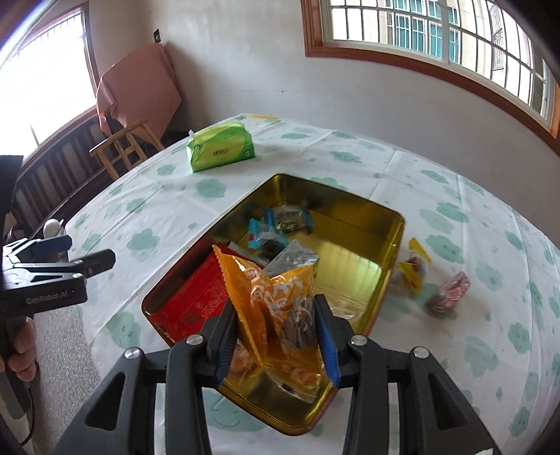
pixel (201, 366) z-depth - 3 inches
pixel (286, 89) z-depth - 45 inches
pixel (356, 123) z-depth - 40 inches
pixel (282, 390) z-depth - 6 inches
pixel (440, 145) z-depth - 30 inches
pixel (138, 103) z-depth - 57 inches
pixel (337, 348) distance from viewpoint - 3 inches
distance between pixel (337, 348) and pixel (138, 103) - 93 inches
